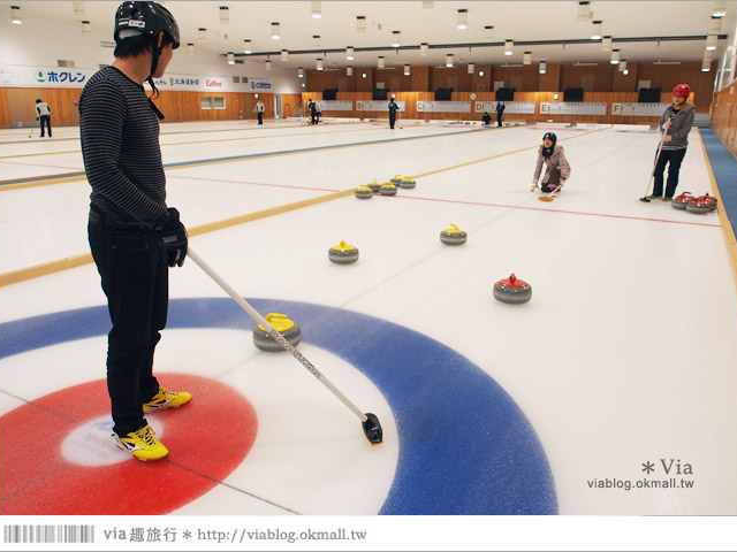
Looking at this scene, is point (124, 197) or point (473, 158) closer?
point (124, 197)

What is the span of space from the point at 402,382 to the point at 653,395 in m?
1.32

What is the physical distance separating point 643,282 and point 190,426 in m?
3.85

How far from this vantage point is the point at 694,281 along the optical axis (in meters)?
4.67

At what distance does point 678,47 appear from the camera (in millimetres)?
31007

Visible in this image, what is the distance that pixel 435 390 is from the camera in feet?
9.46

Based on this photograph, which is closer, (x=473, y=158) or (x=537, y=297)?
(x=537, y=297)

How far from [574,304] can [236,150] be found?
13534mm

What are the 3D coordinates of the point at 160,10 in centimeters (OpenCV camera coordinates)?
(-78, -100, 204)

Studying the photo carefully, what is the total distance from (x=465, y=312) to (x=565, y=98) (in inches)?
1644

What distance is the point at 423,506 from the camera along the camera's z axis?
2.01m

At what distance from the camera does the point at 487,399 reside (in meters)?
2.79

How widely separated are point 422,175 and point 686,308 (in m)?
7.39

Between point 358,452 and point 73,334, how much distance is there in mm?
2286

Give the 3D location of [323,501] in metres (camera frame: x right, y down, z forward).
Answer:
(-0.17, 0.85, 2.05)

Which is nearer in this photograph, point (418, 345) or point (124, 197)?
point (124, 197)

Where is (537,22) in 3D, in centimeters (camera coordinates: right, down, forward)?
(742, -1117, 2387)

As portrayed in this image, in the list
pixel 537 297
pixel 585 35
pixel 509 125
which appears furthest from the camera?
pixel 509 125

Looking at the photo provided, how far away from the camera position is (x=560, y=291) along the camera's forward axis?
4415 millimetres

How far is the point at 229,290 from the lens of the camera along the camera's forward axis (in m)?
2.34

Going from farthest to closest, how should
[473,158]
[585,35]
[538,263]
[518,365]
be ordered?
[585,35] → [473,158] → [538,263] → [518,365]

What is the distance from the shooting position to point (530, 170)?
11875 mm

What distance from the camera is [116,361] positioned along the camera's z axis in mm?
2172
